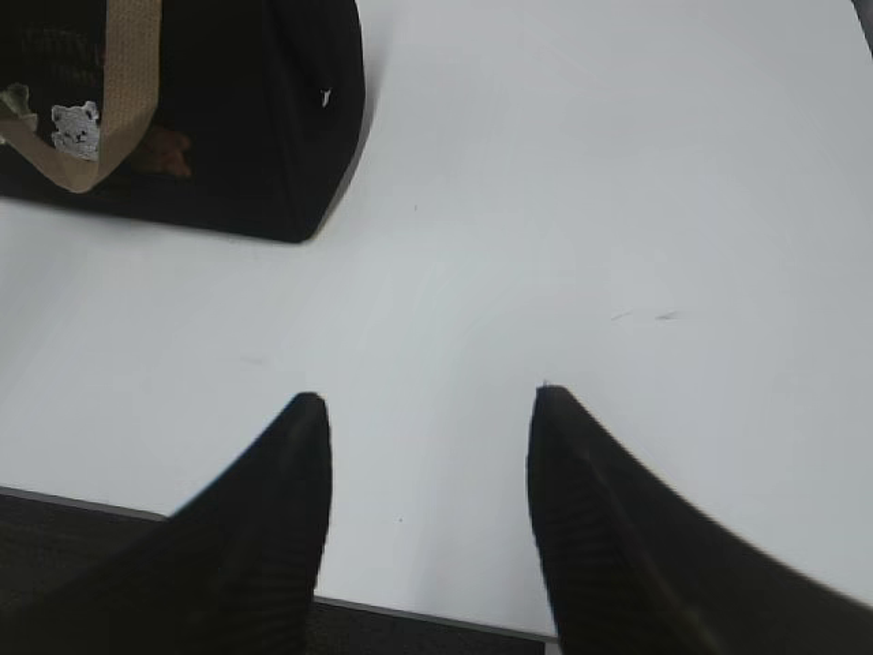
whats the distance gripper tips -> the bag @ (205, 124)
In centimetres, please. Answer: 29.7
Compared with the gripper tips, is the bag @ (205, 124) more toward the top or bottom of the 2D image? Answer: top
